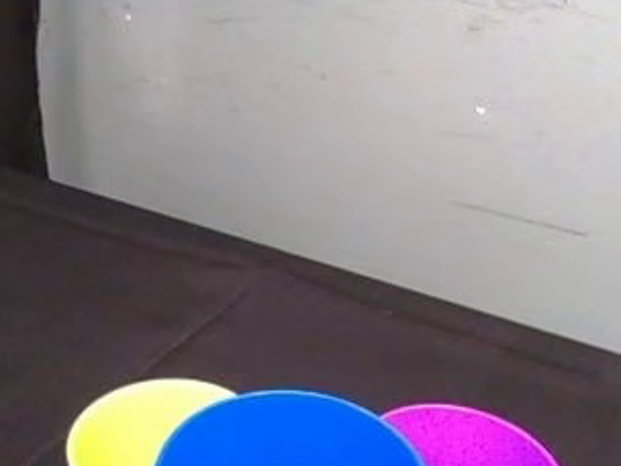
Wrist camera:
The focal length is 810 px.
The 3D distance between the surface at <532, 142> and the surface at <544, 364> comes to 30.7 cm.
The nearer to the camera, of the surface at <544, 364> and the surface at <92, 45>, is the surface at <544, 364>.
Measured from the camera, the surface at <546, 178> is 71.1 cm away.
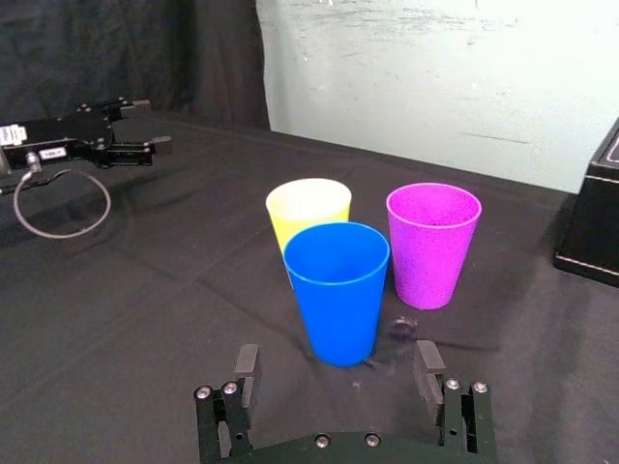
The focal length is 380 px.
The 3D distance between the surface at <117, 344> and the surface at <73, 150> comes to 21.4 cm.
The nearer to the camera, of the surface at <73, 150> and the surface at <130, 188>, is the surface at <73, 150>.
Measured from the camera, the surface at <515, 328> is 27.1 cm away.
